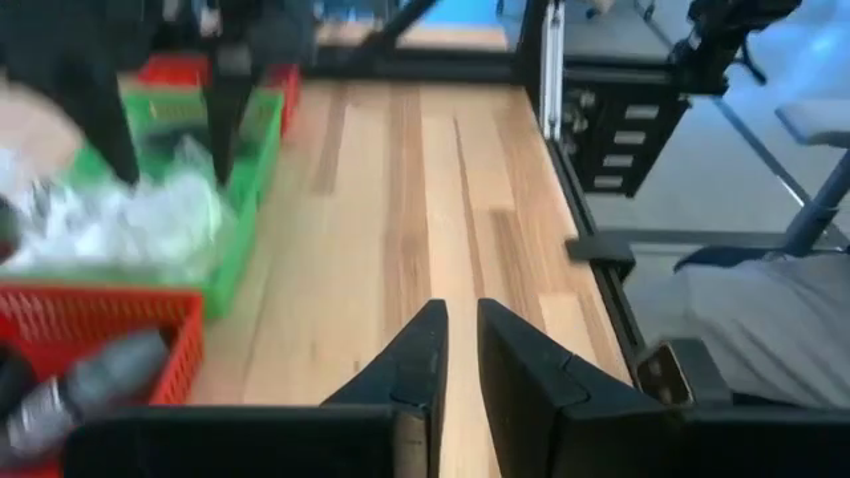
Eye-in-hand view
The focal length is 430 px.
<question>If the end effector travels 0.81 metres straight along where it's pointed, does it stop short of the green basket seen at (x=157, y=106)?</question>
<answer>Nope.</answer>
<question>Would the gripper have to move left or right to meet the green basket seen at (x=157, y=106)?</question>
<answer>left</answer>
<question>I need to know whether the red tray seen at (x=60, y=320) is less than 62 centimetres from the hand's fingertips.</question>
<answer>Yep.</answer>
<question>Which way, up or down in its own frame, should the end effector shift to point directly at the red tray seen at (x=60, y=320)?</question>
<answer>Down.</answer>
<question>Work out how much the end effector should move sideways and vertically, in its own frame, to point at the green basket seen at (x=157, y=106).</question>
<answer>0.278 metres to the left; 0.038 metres up.</answer>
